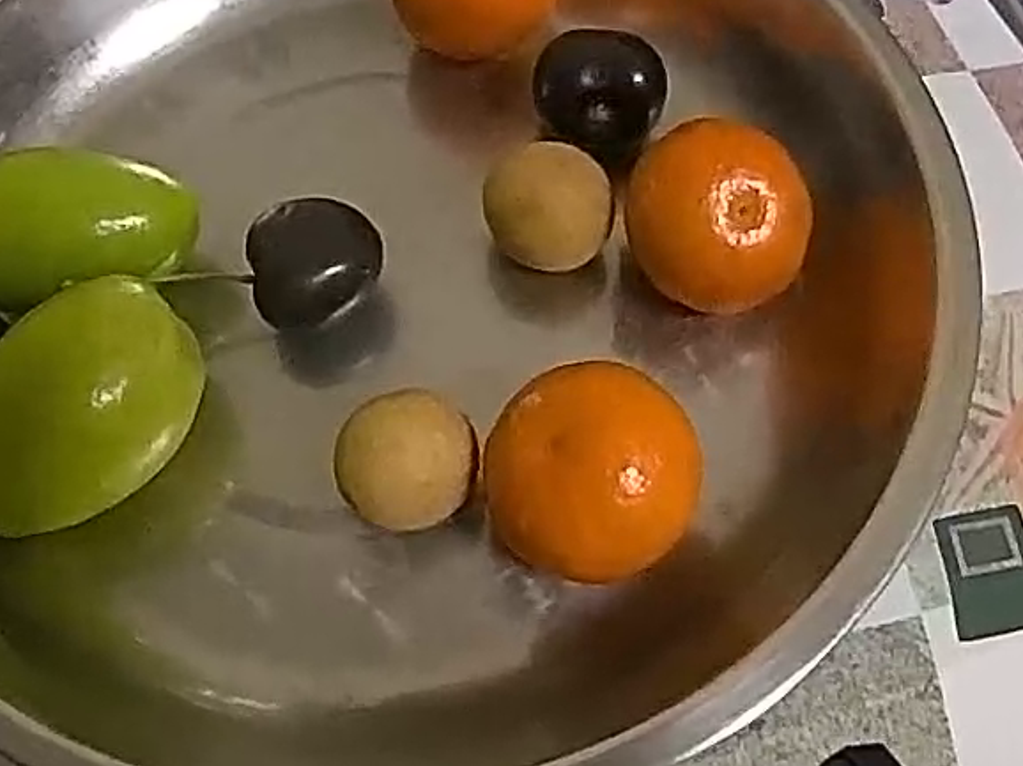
> Which object has the smaller footprint in reality, the metal bowl seen at x=222, y=658 or the brown fruit seen at x=546, y=195?
The brown fruit
> which direction does the metal bowl seen at x=222, y=658 need to be dragged to reach the brown fruit seen at x=546, y=195, right or left?
Right
> Answer down or up: on screen, which way is the brown fruit seen at x=546, y=195 from the metal bowl seen at x=222, y=658?
Up
